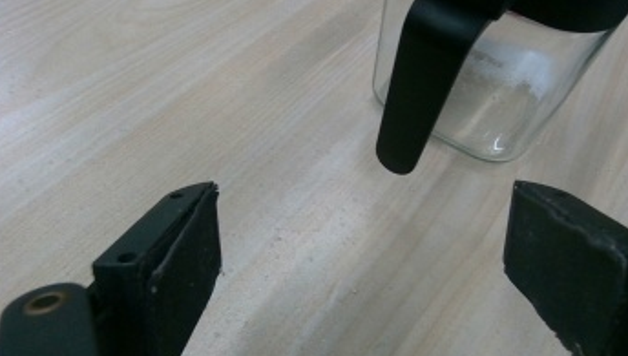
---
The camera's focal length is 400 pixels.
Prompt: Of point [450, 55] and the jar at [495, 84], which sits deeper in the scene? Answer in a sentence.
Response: It's the jar at [495, 84].

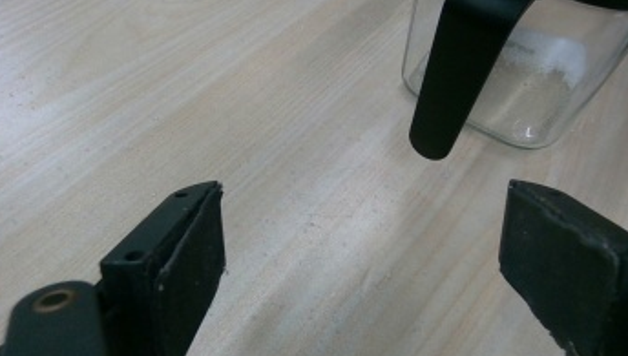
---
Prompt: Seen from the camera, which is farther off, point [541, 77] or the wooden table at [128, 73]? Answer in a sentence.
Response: The wooden table at [128, 73] is further.

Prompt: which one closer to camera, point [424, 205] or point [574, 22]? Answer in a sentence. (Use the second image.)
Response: Point [574, 22] sits closer.

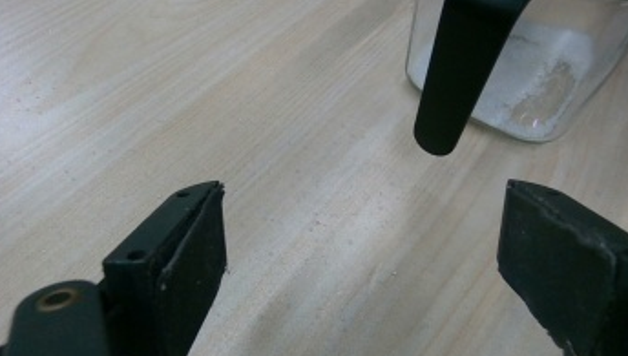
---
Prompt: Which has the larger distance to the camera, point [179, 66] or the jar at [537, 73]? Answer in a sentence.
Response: Point [179, 66] is further.

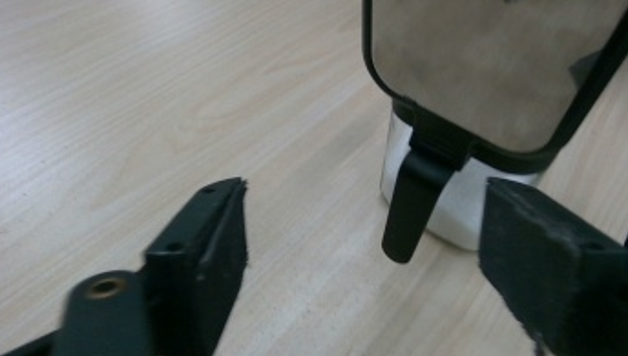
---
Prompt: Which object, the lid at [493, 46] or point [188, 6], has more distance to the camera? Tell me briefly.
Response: Probably point [188, 6].

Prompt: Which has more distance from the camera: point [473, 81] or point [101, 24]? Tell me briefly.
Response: Point [101, 24].

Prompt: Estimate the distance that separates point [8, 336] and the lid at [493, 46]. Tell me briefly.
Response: About 236 mm, straight-line.

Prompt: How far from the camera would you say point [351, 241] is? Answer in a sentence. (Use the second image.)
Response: The camera is 144 mm from point [351, 241].

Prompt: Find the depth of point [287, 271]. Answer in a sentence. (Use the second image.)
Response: It's about 139 mm away.

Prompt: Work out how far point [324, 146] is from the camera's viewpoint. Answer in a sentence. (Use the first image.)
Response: Point [324, 146] sits about 170 mm away.

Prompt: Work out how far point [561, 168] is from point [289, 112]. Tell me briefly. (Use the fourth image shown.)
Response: Looks like 184 mm.

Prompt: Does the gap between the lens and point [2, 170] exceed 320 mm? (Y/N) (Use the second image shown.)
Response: N

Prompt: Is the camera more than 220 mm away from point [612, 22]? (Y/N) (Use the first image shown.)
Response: N

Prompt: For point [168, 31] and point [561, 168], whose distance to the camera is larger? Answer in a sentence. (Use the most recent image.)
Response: The farther one is point [168, 31].

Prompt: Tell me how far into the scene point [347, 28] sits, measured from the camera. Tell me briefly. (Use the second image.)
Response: 207 mm from the camera.

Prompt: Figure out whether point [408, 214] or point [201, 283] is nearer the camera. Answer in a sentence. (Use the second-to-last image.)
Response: That would be point [201, 283].

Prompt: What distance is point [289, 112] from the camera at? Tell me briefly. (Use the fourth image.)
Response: 284 mm or so.

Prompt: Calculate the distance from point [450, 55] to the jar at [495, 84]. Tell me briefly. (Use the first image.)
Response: Just about 37 mm.

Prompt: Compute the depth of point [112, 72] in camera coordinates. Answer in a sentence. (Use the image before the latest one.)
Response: Point [112, 72] sits about 198 mm away.

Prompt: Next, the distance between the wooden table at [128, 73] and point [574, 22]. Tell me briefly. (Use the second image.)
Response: Best guess: 185 mm.

